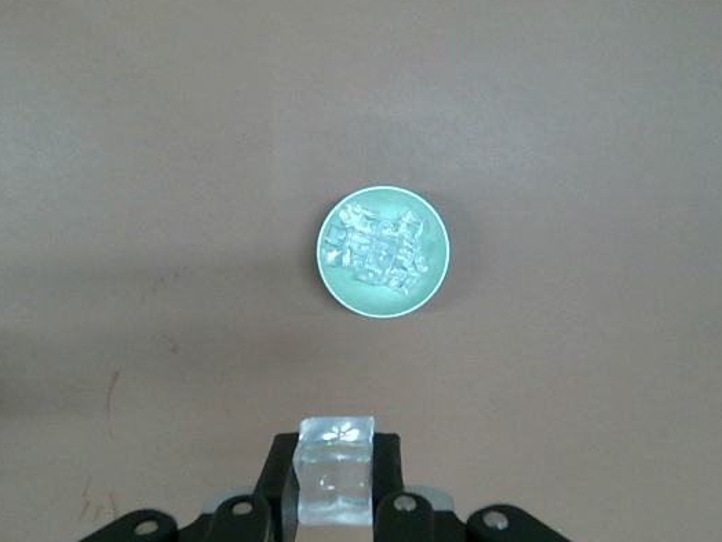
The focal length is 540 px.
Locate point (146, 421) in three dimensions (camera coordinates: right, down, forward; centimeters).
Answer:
(-25.1, 17.6, 62.7)

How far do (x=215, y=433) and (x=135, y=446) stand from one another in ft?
0.316

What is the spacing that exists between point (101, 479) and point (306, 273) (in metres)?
0.352

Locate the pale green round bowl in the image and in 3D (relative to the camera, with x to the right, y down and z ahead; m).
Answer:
(382,248), at (0.023, -0.024, 0.573)

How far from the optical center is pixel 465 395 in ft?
2.039

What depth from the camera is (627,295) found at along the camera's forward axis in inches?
23.72

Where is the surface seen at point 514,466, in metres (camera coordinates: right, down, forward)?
(0.185, 0.235, 0.636)

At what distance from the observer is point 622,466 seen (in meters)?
0.635

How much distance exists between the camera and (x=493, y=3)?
55.5 centimetres

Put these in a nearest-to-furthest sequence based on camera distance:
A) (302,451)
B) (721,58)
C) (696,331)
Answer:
(302,451) → (721,58) → (696,331)

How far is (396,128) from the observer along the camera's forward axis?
57.5 cm

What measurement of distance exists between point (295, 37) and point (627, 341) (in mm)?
503

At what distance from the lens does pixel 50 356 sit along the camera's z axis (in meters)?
0.615

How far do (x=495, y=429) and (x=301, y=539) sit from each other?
273 mm

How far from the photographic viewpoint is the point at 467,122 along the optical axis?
0.574 m

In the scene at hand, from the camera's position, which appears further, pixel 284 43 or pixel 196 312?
pixel 196 312

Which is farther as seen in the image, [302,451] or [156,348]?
[156,348]

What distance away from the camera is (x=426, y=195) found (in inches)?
23.07
